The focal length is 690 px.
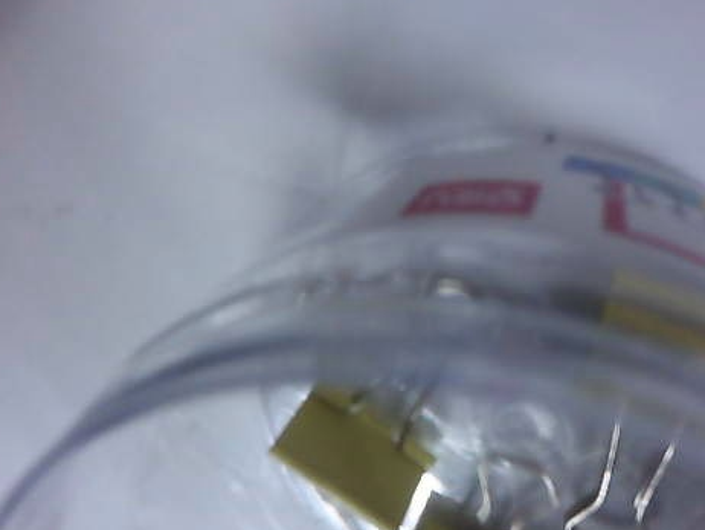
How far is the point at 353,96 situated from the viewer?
107mm

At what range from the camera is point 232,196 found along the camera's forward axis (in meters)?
0.12

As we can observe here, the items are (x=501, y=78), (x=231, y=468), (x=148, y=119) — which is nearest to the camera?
(x=501, y=78)

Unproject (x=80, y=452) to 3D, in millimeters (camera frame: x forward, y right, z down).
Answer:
(153, -58, 40)

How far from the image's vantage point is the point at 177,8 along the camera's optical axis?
11.1 cm

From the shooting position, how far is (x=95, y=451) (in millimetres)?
152

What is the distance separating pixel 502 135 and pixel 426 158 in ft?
0.04

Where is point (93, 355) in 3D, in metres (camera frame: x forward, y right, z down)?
(0.144, -0.052, 0.018)

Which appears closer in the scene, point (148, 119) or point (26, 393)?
point (148, 119)

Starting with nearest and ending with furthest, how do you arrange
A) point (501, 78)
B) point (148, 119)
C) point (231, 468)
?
point (501, 78), point (148, 119), point (231, 468)

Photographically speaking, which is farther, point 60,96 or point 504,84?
point 60,96

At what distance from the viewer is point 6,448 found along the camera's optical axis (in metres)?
0.16

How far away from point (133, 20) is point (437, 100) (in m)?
0.05

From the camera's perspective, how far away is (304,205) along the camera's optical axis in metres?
0.12

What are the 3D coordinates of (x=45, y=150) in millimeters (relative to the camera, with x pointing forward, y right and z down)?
(129, -55, -20)

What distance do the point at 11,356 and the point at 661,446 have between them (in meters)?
0.13

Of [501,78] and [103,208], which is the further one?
[103,208]

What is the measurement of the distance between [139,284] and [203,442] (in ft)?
0.12

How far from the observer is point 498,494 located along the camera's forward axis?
5.19 inches

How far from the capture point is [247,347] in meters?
0.14

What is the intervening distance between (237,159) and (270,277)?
0.03 metres

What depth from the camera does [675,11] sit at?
0.291 ft
